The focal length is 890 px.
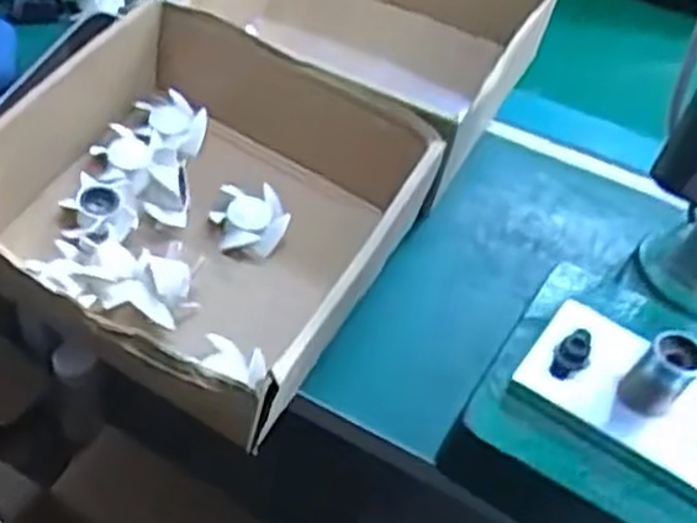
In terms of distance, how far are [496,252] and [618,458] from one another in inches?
7.04

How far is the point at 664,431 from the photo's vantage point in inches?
17.20

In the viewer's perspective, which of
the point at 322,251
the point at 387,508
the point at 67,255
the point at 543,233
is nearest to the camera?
the point at 67,255

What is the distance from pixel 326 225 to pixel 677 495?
0.739 ft

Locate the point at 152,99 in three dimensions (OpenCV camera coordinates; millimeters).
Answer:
(-119, -99, 532)

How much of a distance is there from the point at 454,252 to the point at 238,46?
6.92 inches

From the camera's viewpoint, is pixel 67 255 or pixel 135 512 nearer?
pixel 67 255

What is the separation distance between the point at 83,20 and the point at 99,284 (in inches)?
10.71

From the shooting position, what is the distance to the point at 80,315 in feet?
1.28

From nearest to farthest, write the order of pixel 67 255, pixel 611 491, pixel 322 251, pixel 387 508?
pixel 611 491 → pixel 67 255 → pixel 322 251 → pixel 387 508

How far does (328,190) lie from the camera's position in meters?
0.54

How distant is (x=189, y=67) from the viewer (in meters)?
0.53

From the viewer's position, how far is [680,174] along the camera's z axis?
1.005ft

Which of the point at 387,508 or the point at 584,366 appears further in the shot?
the point at 387,508

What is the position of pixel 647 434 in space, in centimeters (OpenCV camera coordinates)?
(13.2, 8.0, 43.6)

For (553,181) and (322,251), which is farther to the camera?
(553,181)

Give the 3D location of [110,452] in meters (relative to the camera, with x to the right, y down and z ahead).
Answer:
(-0.275, 0.221, 0.989)

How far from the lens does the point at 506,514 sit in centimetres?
43.5

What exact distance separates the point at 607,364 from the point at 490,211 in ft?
0.57

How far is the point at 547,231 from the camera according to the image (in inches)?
22.83

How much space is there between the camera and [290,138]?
543 millimetres

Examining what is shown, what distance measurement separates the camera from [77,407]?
108.9 cm
